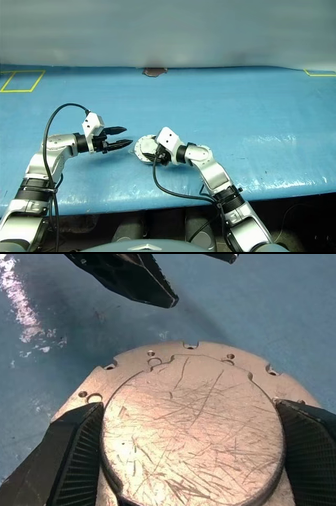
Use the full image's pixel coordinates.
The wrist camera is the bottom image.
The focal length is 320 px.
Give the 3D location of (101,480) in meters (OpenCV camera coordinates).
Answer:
(-0.019, 0.028, 0.090)

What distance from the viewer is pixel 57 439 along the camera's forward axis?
0.255ft

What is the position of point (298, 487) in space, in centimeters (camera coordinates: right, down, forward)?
(3.5, 2.9, 8.8)

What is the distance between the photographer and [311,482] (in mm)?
82

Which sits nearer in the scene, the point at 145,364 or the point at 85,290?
the point at 145,364

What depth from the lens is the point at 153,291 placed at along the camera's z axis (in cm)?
12.2

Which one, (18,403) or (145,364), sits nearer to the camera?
(145,364)

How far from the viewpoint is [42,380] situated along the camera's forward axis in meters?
0.161

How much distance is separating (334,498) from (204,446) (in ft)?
0.111

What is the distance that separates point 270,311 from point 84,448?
6.37 inches

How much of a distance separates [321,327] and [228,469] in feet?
0.478

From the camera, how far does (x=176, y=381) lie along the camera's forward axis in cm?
10.9

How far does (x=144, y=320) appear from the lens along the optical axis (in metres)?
0.193

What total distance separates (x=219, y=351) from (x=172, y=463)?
0.053m

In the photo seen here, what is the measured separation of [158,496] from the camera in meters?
0.081

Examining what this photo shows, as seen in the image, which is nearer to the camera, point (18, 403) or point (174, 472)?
point (174, 472)

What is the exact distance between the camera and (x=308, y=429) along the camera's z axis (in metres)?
0.086
